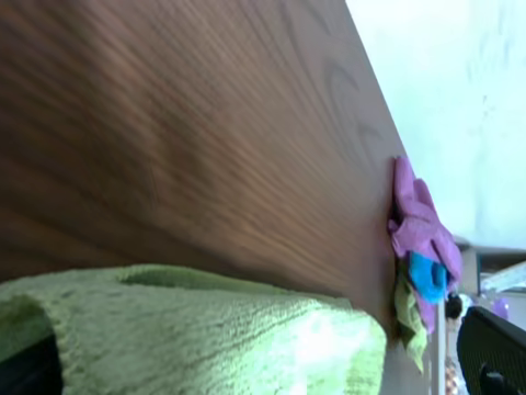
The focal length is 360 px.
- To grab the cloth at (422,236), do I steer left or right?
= right
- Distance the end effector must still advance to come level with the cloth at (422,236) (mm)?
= 338
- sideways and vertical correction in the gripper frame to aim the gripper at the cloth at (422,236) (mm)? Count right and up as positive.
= [176, -186]
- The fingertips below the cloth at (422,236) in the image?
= yes
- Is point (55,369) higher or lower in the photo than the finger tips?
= lower
